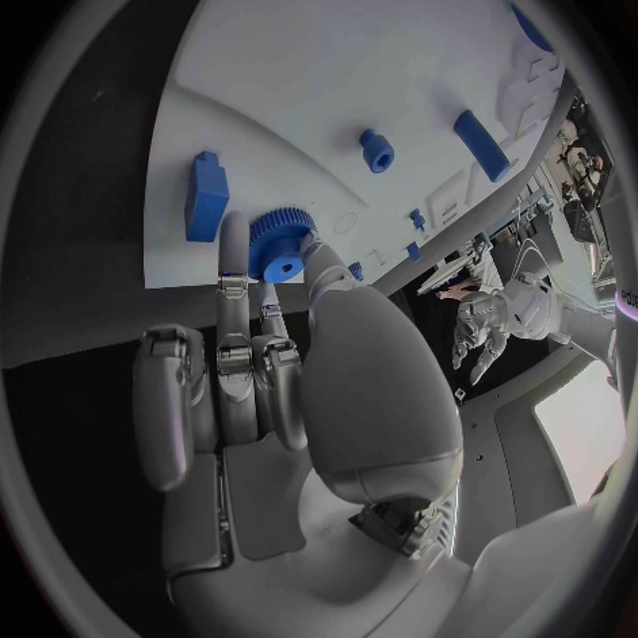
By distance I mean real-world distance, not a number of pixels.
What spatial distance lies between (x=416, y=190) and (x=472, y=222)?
1.181 feet

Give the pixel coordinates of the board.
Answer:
(308,75)

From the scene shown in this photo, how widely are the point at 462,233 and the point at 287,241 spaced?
0.513 meters

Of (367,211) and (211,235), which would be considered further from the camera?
(367,211)

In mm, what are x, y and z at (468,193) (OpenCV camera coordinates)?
(202, -136, 176)

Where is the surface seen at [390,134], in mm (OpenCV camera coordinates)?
(40, -82, 77)

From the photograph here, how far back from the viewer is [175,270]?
0.346ft

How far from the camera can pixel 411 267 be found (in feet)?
1.497

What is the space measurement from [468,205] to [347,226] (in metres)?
0.241

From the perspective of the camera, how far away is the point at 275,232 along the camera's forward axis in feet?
0.353

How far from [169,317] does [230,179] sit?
14.0cm

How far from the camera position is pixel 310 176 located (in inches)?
3.75

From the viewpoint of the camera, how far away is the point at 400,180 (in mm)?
119

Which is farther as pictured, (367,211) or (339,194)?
(367,211)

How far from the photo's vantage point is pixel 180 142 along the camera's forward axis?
48 millimetres

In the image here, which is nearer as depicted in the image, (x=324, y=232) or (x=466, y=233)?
(x=324, y=232)

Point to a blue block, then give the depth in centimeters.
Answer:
[205,194], 5.0 centimeters

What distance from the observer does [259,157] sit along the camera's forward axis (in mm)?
73

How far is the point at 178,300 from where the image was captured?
0.136 metres
